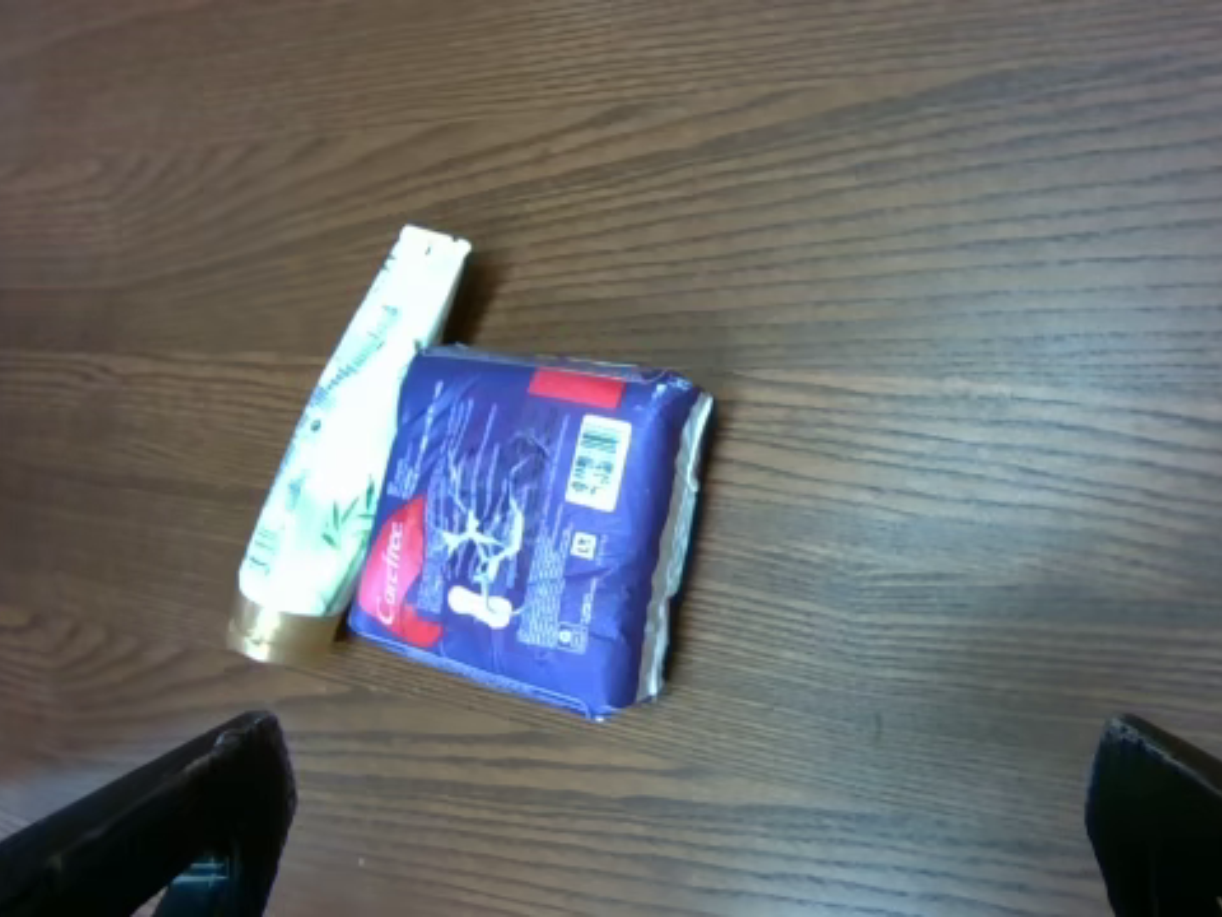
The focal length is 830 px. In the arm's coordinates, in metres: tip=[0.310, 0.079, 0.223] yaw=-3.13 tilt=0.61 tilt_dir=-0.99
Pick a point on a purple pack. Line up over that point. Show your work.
Purple pack: pixel (525, 526)
Where the gripper would land: (904, 590)
Error right in the picture ≈ -0.131 m
Error up in the picture ≈ 0.025 m
Picture right, in the arm's axes = (cos(yaw), sin(yaw)) = (cos(-3.13), sin(-3.13)) = (-1.000, -0.012)
Picture up, in the arm's axes = (-sin(yaw), cos(yaw)) = (0.012, -1.000)
Move = error right × picture right + error up × picture up = -0.131 × (-1.000, -0.012) + 0.025 × (0.012, -1.000) = (0.131, -0.023) m
Goal = tip + move = (0.310, 0.079) + (0.131, -0.023) = (0.441, 0.056) m
Distance to move = √(0.131² + (-0.023)²) = 0.133 m
Lined up before moving (within 0.02 m)? 0.133 ≥ 0.02, so no
